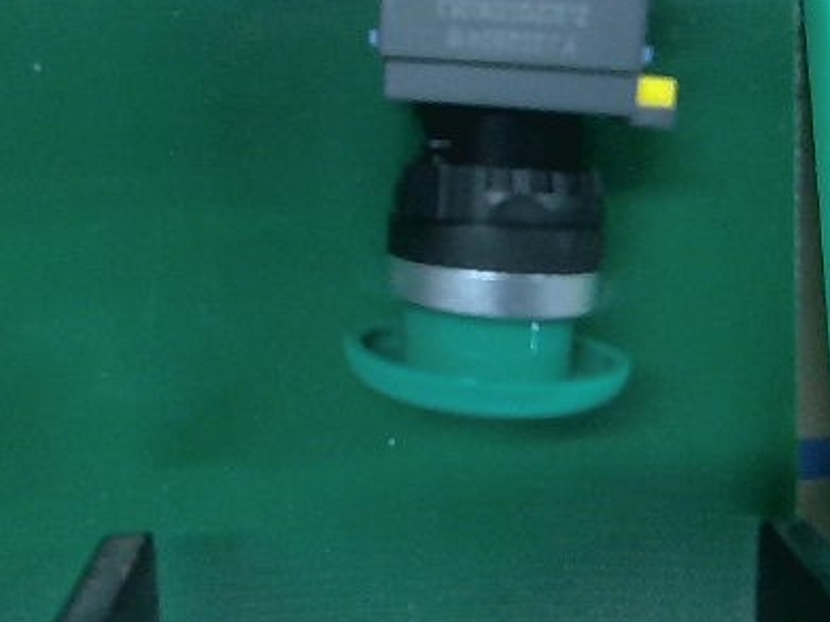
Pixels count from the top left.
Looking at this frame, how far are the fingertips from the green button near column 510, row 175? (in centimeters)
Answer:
6.9
